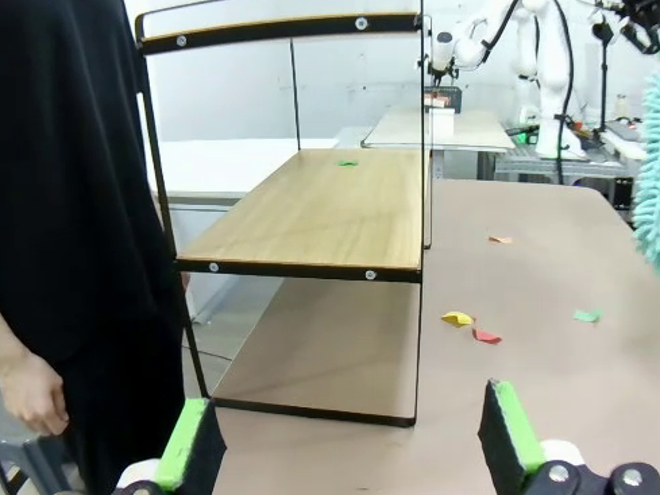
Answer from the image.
The depth of the shelf @ x=325, y=208 is forty-eight centimetres.
The depth of the spot at x=436, y=216 exceeds that of the spot at x=280, y=385 by forty-one centimetres.
The image puts the spot at x=22, y=85 at a depth of forty-six centimetres.
Looking through the camera, the spot at x=477, y=188 is about one hundred four centimetres away.
The camera is separated from the spot at x=548, y=494 by eight centimetres.
The camera depth at the spot at x=347, y=91 is three hundred forty-six centimetres.
The camera depth at the spot at x=555, y=93 is one hundred eighty-five centimetres.
The real-world distance between the spot at x=477, y=188 and the shelf @ x=325, y=208 is approximately sixty-six centimetres.
